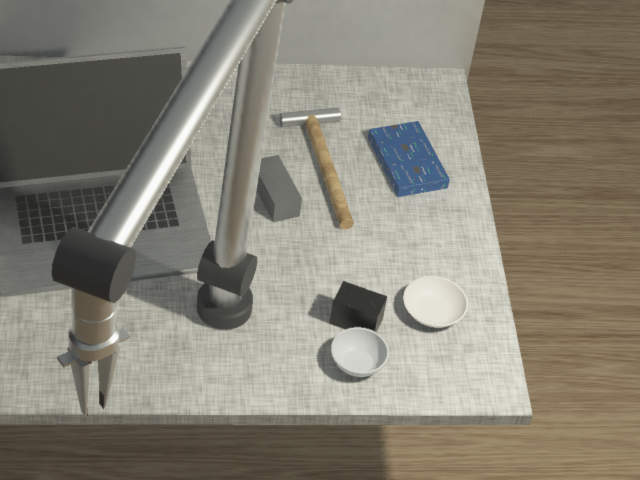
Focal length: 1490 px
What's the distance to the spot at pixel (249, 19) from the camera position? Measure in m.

around 1.94 metres

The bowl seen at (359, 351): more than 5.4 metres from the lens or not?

no

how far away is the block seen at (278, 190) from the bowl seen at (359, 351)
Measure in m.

around 0.34 metres

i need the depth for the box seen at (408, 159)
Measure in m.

around 2.67 metres

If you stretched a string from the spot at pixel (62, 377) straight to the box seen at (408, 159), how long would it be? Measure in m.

around 0.76 metres

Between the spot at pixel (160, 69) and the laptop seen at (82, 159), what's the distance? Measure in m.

around 0.21 metres

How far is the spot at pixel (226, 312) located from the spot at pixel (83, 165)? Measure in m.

around 0.40 metres

